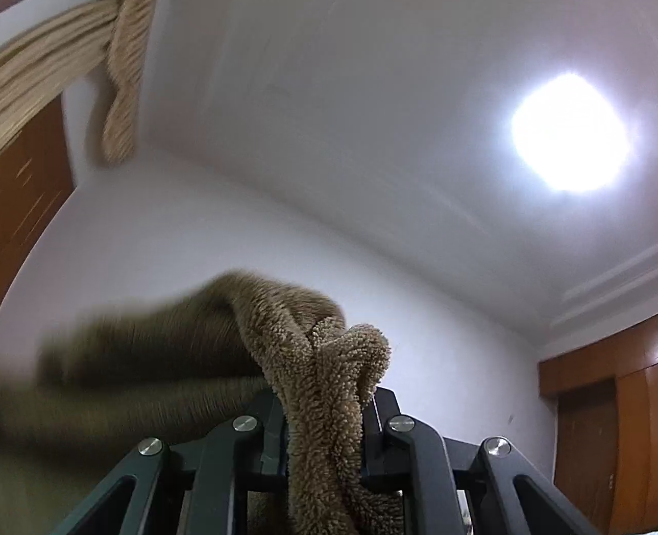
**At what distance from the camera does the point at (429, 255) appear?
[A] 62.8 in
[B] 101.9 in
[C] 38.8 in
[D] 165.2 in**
B

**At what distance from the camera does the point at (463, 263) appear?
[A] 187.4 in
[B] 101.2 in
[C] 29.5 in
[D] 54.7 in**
B

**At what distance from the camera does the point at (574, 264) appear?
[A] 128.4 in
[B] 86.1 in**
B

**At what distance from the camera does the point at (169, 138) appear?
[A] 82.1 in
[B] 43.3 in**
A

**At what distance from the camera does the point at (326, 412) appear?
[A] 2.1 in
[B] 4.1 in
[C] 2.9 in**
C

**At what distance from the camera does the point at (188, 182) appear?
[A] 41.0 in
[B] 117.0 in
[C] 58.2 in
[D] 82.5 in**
D

